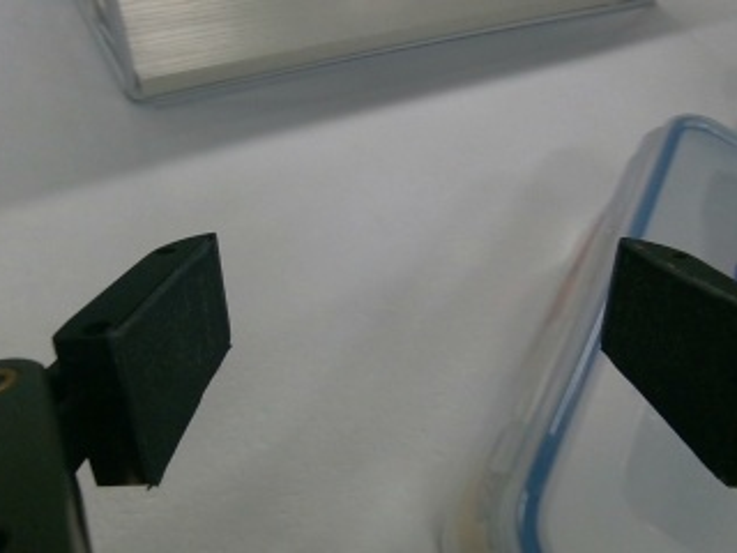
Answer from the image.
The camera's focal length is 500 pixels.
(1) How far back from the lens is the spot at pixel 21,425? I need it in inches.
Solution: 2.4 in
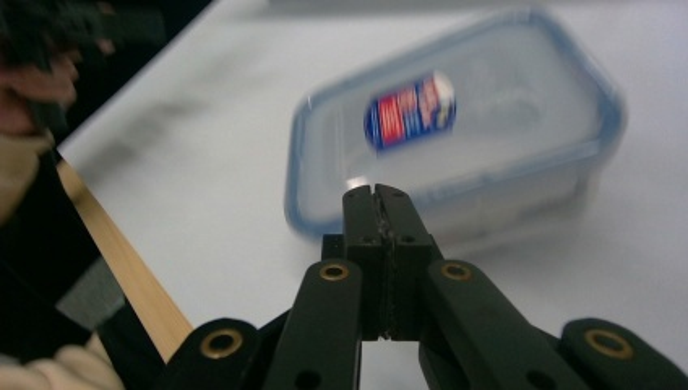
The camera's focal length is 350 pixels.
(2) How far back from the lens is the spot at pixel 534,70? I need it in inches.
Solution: 5.2 in
